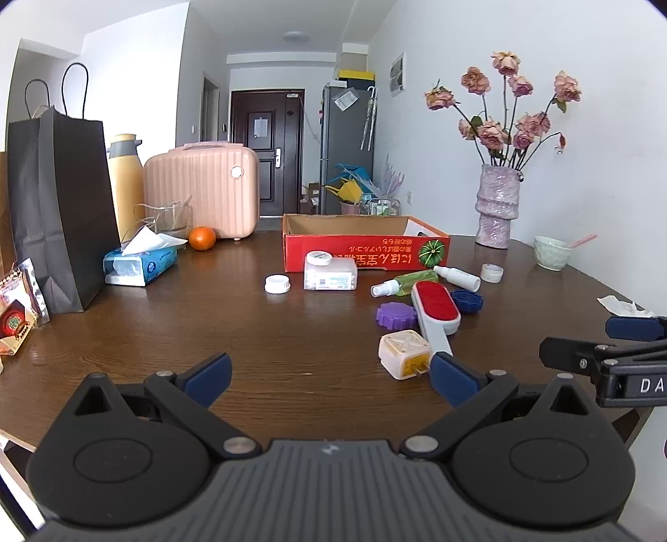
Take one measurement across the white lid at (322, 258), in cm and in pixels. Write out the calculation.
True size ≈ 4.1 cm
Edge pixels: (306, 258), (332, 258)
Size in the image = 332 − 306 = 26 px
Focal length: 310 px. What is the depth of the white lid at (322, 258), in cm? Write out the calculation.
Distance from the camera = focal length × true size / size in the image = 310 × 4.1 / 26 = 48.9 cm
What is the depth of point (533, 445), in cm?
5.1
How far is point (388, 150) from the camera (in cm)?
264.6
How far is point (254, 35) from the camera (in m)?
3.091
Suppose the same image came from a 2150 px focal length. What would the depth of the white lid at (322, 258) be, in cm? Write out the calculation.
Distance from the camera = focal length × true size / size in the image = 2150 × 4.1 / 26 = 339.0 cm
